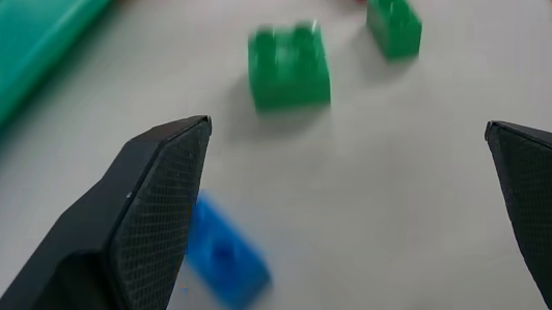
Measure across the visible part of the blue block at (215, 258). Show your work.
Actual span: about 1.5 cm
Edges: (199, 274), (241, 234)
Span in pixels = sqrt((241 - 199)^2 + (274 - 234)^2) = 58 px
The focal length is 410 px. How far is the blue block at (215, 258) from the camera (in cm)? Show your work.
Depth = focal length * actual span / span in pixels = 410 * 1.5 / 58 = 10.6 cm
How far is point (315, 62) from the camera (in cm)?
16.7
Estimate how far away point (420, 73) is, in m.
0.18
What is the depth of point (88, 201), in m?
0.06
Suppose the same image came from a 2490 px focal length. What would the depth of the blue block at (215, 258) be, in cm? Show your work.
Depth = focal length * actual span / span in pixels = 2490 * 1.5 / 58 = 64.4 cm
